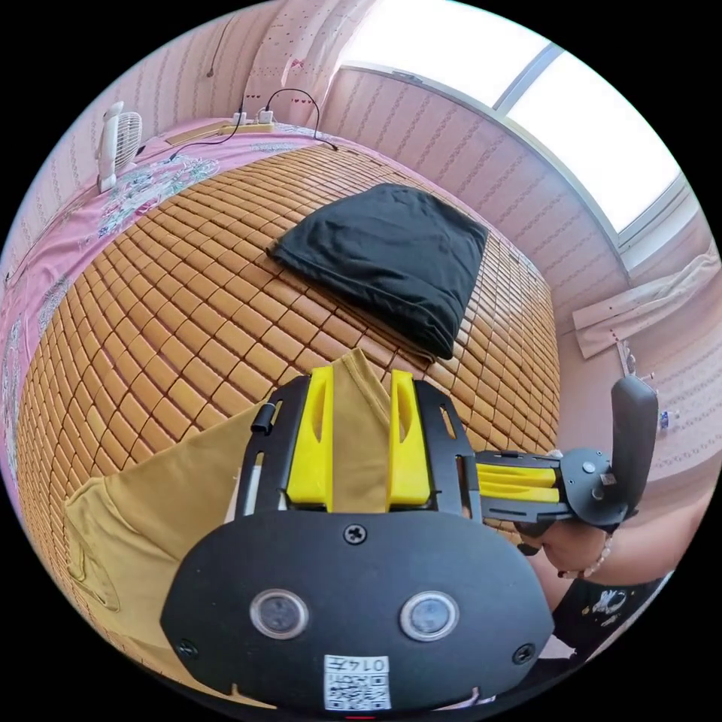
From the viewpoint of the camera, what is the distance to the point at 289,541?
0.04 metres

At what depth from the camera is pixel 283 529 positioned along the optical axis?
0.04m

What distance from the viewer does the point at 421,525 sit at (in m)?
0.05

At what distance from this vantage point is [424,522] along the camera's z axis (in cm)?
4.7
